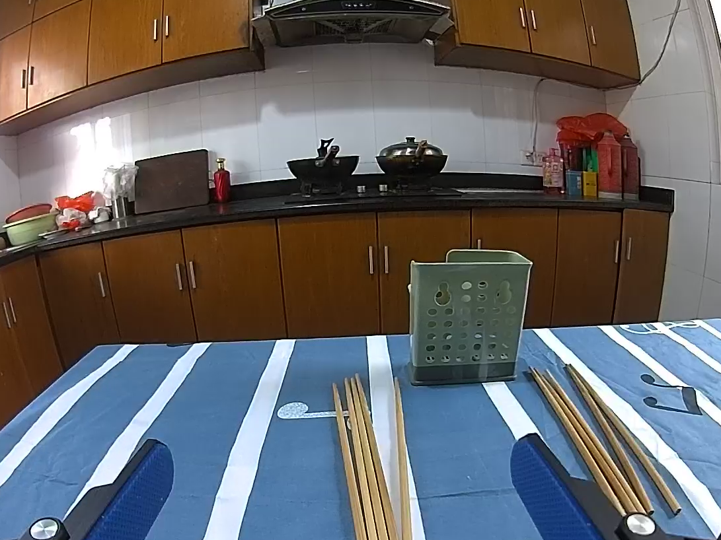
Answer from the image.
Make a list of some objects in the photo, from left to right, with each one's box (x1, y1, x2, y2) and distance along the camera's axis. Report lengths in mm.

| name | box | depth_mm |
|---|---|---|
| wooden cabinet | [39, 242, 119, 367] | 1489 |
| wooden cabinet | [102, 230, 196, 344] | 1502 |
| dark cutting board | [135, 149, 209, 215] | 1840 |
| wooden cabinet | [182, 220, 286, 341] | 1520 |
| wooden cabinet | [278, 214, 379, 338] | 1549 |
| wooden cabinet | [377, 211, 470, 334] | 1514 |
| wooden cabinet | [471, 208, 558, 328] | 1528 |
| wooden cabinet | [551, 210, 621, 327] | 1545 |
| wooden cabinet | [613, 209, 669, 323] | 1550 |

